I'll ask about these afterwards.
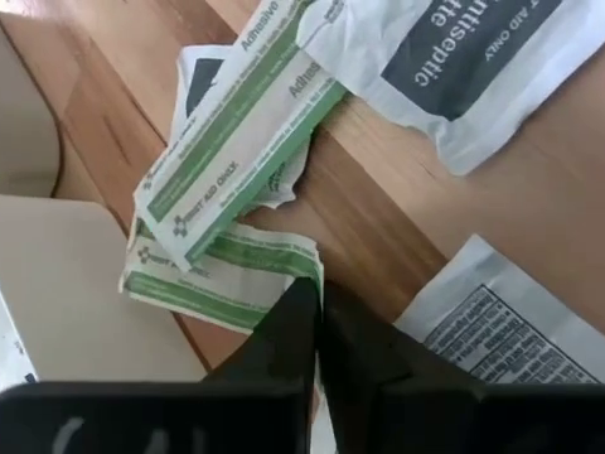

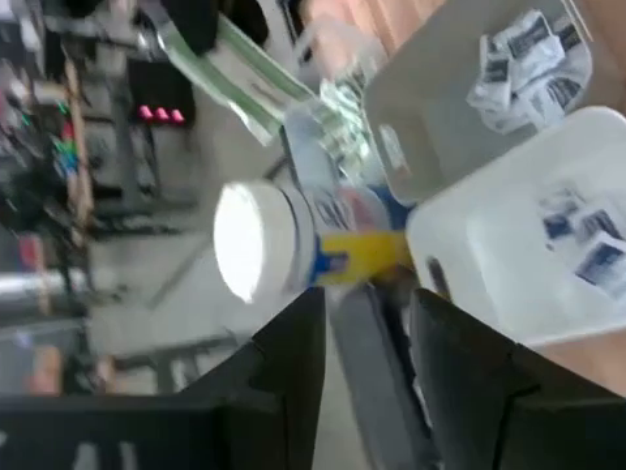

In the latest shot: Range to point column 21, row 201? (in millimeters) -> 3437 millimetres
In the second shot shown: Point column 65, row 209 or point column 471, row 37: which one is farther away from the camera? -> Point column 65, row 209
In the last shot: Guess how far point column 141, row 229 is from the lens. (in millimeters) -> 3767 millimetres
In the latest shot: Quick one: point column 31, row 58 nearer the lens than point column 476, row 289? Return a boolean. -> False
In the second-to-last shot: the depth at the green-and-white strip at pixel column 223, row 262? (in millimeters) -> 122 millimetres
